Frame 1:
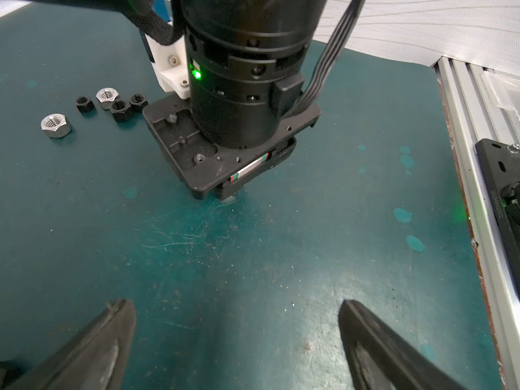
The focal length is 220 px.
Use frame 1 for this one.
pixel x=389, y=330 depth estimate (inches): 3.2
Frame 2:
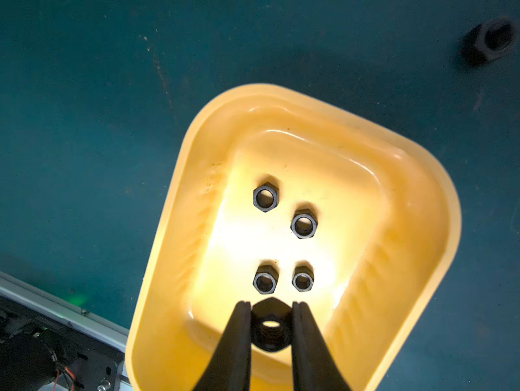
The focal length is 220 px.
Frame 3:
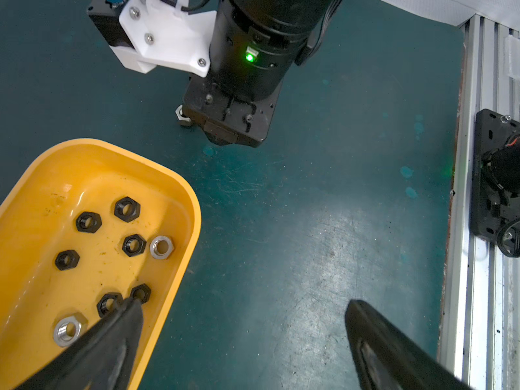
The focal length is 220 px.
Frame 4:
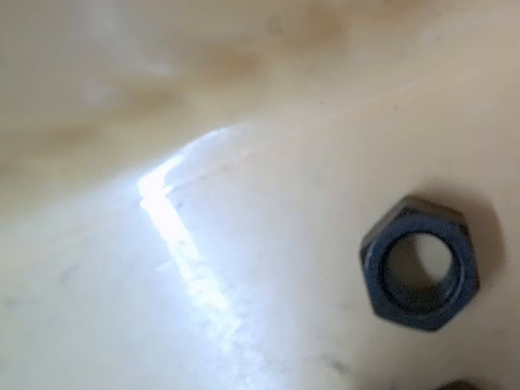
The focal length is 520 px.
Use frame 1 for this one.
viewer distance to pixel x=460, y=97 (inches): 14.6
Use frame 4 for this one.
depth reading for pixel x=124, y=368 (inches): 4.6
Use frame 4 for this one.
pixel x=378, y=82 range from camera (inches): 3.8
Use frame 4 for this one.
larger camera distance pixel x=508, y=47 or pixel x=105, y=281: pixel x=105, y=281
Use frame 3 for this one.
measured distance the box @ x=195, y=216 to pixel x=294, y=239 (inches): 5.1
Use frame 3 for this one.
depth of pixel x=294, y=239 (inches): 10.7
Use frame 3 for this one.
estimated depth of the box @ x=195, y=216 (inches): 7.7
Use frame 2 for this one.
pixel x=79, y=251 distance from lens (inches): 9.7
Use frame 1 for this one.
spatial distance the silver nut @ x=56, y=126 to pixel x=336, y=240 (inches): 12.2
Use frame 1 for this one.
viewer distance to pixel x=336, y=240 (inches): 8.5
